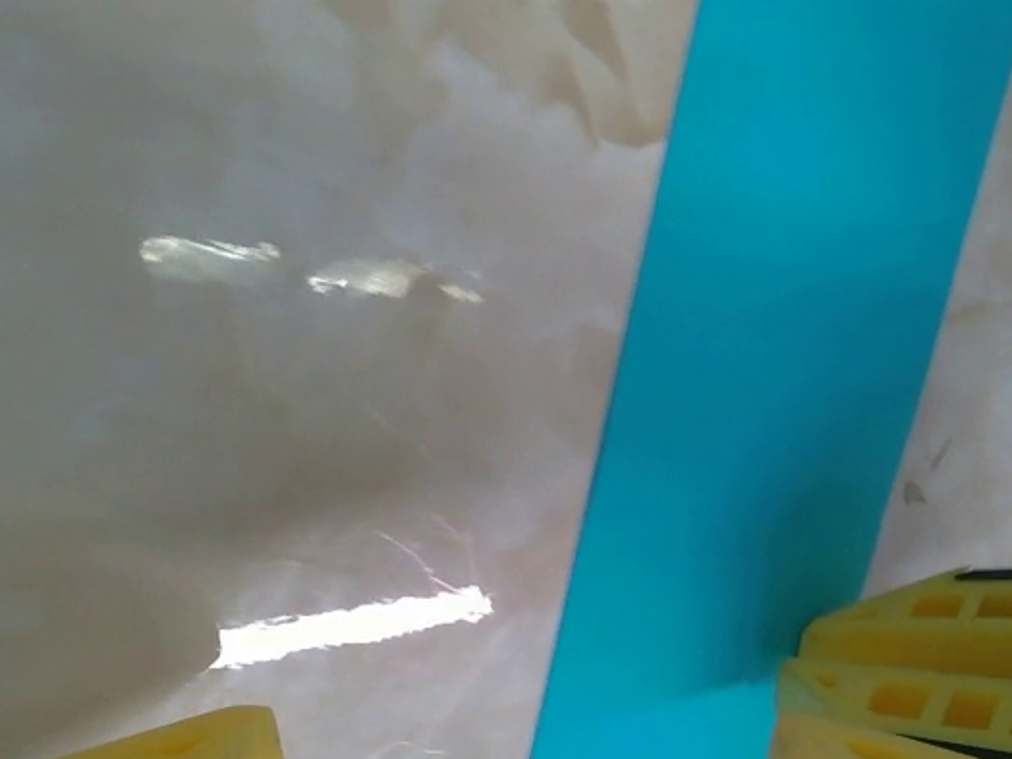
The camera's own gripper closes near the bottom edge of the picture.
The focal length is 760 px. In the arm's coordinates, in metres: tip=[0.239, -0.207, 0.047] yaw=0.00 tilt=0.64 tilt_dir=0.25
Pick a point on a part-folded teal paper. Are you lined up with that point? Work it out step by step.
Part-folded teal paper: at (835, 120)
Where the gripper would land if it went straight down: (399, 631)
Error right in the image ≈ 0.094 m
Error up in the image ≈ 0.081 m
Image right, in the arm's axes = (cos(yaw), sin(yaw)) = (cos(0.00), sin(0.00)) = (1.000, 0.000)
Image up, in the arm's axes = (-sin(yaw), cos(yaw)) = (0.000, 1.000)
Move = error right × image right + error up × image up = 0.094 × (1.000, 0.000) + 0.081 × (0.000, 1.000) = (0.094, 0.081) m
Target = tip + move = (0.239, -0.207) + (0.094, 0.081) = (0.333, -0.126) m
Length of the move = √(0.094² + 0.081²) = 0.124 m
Lined up (within 0.02 m)? 0.124 ≥ 0.02, so no
